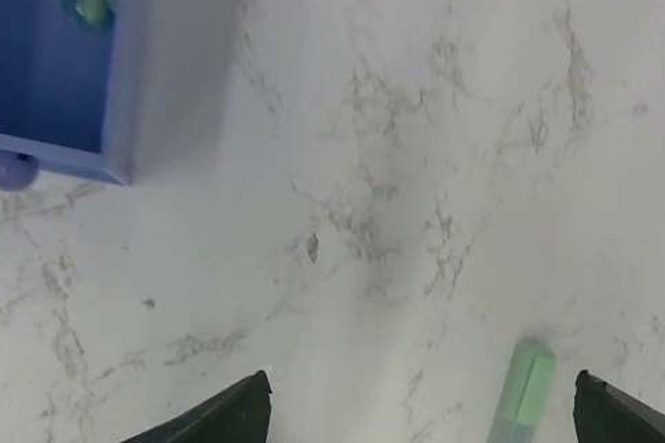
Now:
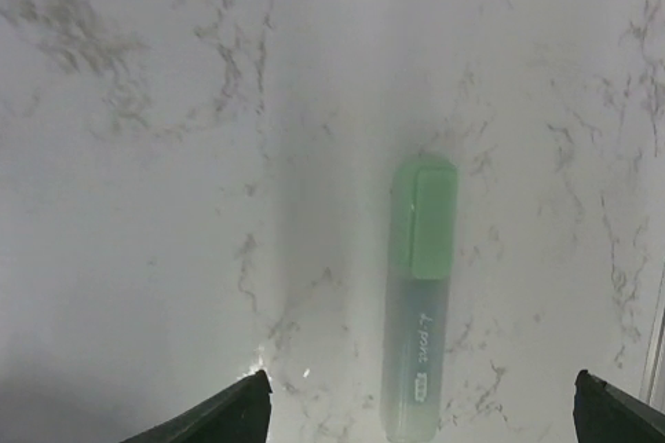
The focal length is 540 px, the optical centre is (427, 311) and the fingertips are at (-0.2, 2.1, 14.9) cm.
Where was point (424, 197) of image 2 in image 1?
[536, 372]
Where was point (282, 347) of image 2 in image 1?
out of view
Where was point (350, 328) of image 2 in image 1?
out of view
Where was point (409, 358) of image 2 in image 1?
out of view
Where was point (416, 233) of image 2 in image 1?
[526, 393]
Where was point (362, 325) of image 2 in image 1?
out of view
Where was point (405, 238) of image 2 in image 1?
[515, 394]
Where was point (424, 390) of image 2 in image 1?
out of view
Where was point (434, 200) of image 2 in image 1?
[541, 375]
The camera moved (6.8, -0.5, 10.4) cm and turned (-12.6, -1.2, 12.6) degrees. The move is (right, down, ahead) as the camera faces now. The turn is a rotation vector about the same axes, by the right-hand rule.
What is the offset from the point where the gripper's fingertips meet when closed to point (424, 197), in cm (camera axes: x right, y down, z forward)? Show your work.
Match in image 1: (536, 372)
Lens distortion: small
With the camera's turn undone = (536, 372) rotated by (12.6, 1.2, -12.6) degrees = (546, 227)
Parallax in x = 546 - 424 = 122 px
Pixels from centre = 546 - 427 = 119 px
Depth = (focal length * move right - pixels from centre * move ahead) / parallax = (540 * 6.8 - 119 * 10.4) / 122 = (3672 - 1237.6) / 122 = 2434.4 / 122 = 20.0 cm
Right of the camera = (x - centre x) * depth / focal length = (424 - 427) * 20.0 / 540 = -0.1 cm
Down from the camera = (y - centre y) * depth / focal length = (197 - 311) * 20.0 / 540 = -4.2 cm
From the fingertips = (right, down, depth) - fingertips = (-0.1, -4.2, 20.0) - (-0.2, 2.1, 14.9) = (0.1, -6.3, 5.1) cm
Between the fingers? no
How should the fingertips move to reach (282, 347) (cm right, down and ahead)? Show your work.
Match in image 1: out of view, so can't triangulate
Estimated depth ~ 21.3 cm
Right of the camera = (x - centre x) * depth / focal length = (282 - 427) * 21.3 / 540 = -5.7 cm
Down from the camera = (y - centre y) * depth / focal length = (347 - 311) * 21.3 / 540 = 1.4 cm
From the fingertips = (right, down, depth) - fingertips = (-5.7, 1.4, 21.3) - (-0.2, 2.1, 14.9) = (-5.5, -0.7, 6.4) cm
Between the fingers? no
